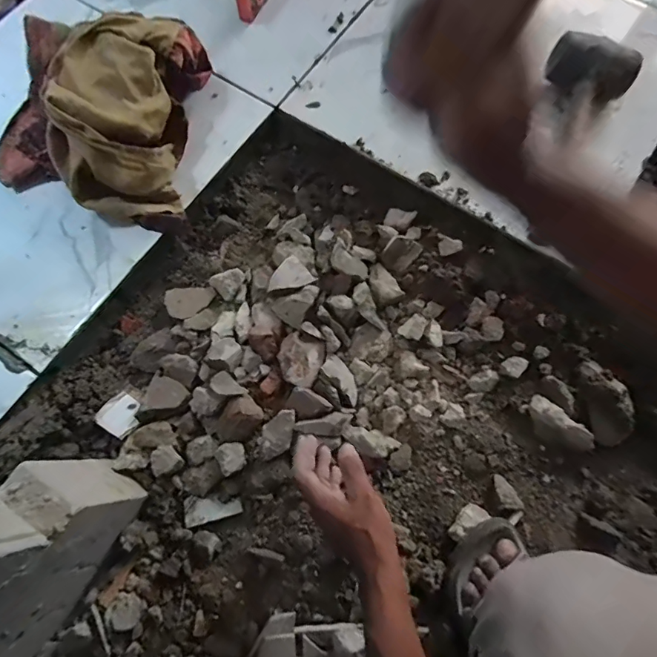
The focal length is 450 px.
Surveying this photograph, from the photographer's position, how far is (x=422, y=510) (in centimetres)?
56.5

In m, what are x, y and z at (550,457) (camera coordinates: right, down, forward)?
(0.284, 0.165, 0.585)

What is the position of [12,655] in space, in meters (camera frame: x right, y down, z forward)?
(-0.358, 0.370, 0.508)

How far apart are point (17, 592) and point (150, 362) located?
29.7 cm

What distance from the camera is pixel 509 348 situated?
626mm

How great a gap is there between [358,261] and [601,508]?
435 mm

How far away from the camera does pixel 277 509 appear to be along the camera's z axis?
56.0 centimetres

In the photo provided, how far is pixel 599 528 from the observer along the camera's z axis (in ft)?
1.823

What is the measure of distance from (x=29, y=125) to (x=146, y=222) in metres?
0.208

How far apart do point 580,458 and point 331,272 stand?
40.8 centimetres

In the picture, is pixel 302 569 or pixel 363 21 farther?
pixel 363 21

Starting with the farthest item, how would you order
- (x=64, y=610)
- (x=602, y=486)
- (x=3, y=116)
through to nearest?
(x=3, y=116) → (x=602, y=486) → (x=64, y=610)

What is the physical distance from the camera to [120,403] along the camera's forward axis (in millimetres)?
600

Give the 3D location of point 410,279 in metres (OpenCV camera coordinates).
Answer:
(0.114, -0.070, 0.630)

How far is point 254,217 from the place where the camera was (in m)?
0.682

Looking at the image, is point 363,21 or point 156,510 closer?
point 156,510

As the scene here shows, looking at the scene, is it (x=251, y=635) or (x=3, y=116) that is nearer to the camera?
(x=251, y=635)

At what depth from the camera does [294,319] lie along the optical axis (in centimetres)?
62.1

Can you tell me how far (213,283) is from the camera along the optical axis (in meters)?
0.640

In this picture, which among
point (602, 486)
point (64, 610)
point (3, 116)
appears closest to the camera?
point (64, 610)

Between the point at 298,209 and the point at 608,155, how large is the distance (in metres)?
0.453

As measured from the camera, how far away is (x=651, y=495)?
0.570 meters

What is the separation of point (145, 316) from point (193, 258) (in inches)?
4.23
